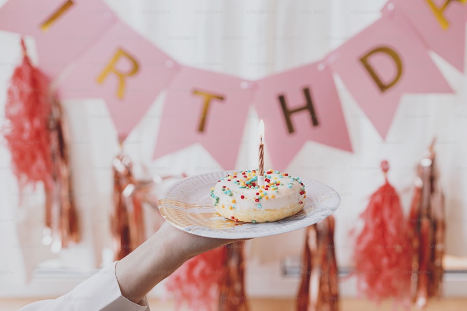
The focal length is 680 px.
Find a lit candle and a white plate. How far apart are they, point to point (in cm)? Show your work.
Lit candle: at (261, 156), depth: about 72.2 cm
White plate: at (210, 223), depth: about 68.4 cm
Offset in the image plane: about 8.5 cm
Depth offset = 72.2 - 68.4 = 3.8 cm
Distance = sqrt(offset in the image plane^2 + depth offset^2) = sqrt(8.5^2 + 3.8^2) = 9.3 cm
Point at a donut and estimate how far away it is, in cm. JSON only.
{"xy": [258, 199], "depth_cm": 71.3}
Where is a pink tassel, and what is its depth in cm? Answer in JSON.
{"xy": [383, 248], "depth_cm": 112.1}
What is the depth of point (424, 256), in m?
1.132
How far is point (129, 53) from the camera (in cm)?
106.3
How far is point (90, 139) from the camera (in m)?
1.114
